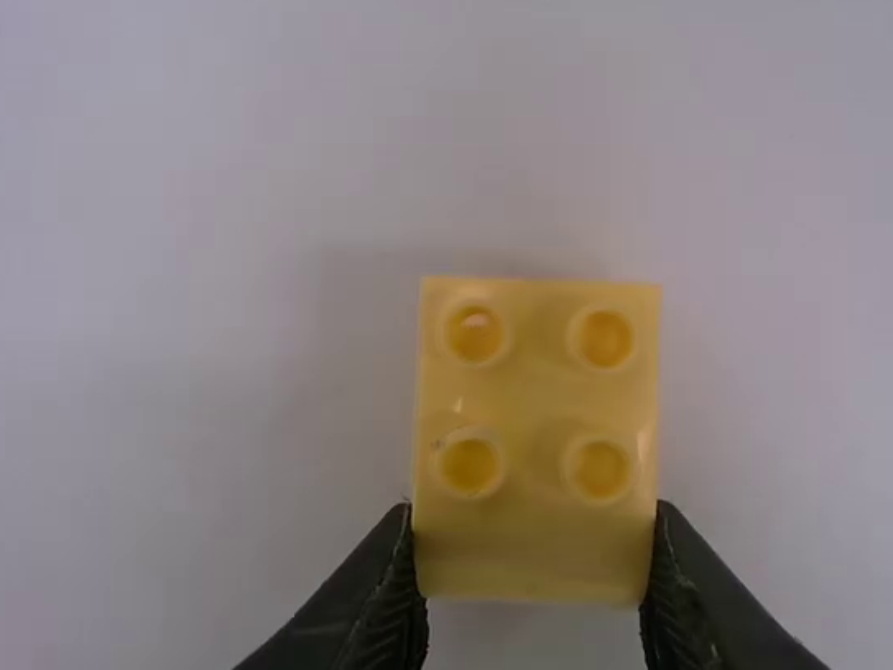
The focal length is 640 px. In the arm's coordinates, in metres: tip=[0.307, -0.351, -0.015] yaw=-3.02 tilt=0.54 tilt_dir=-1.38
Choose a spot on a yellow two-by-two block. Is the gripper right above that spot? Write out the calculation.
Yellow two-by-two block: pixel (536, 442)
Where the gripper would land: (522, 540)
Offset right in the image ≈ 0.002 m
Offset up in the image ≈ 0.016 m
Image right, in the arm's axes = (cos(yaw), sin(yaw)) = (cos(-3.02), sin(-3.02)) = (-0.993, -0.121)
Image up, in the arm's axes = (-sin(yaw), cos(yaw)) = (0.121, -0.993)
Move = offset right · image right + offset up · image up = 0.002 · (-0.993, -0.121) + 0.016 · (0.121, -0.993) = (0.000, -0.016) m
Goal = tip + move = (0.307, -0.351) + (0.000, -0.016) = (0.307, -0.367) m
Distance to move = √(0.000² + (-0.016)²) = 0.016 m
Lined up (within 0.02 m)? 0.016 < 0.02, so yes
